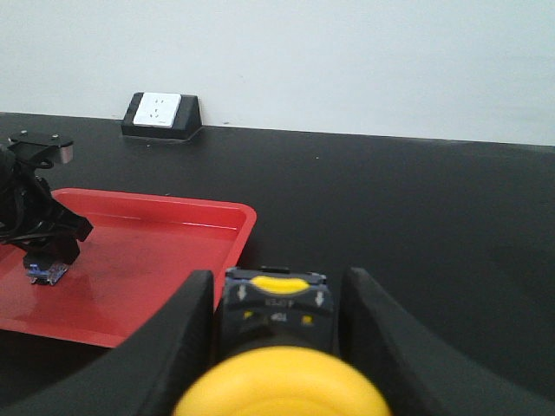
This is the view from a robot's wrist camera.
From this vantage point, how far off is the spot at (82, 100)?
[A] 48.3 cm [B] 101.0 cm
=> [B]
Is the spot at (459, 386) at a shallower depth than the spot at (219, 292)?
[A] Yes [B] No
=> [A]
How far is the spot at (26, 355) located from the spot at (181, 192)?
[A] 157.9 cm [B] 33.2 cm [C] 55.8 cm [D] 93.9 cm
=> [B]
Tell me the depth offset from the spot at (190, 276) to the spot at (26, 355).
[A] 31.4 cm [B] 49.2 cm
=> [A]
